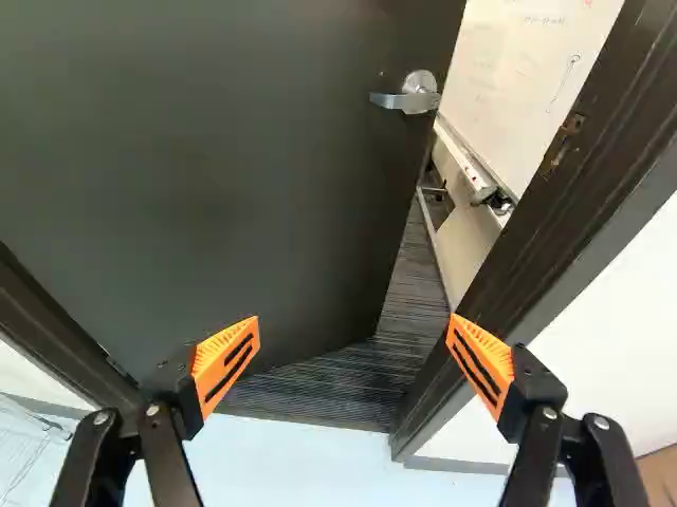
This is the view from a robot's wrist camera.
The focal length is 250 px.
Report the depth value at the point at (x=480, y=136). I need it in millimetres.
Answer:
Roughly 1174 millimetres
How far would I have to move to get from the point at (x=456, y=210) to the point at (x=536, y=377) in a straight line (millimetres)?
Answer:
Roughly 1667 millimetres
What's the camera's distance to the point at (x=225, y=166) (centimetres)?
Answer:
Roughly 50.8 centimetres
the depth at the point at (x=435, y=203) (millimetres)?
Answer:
Roughly 2092 millimetres
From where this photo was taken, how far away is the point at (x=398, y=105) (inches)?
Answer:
Roughly 19.8 inches
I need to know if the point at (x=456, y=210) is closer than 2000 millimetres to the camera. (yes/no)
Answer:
Yes
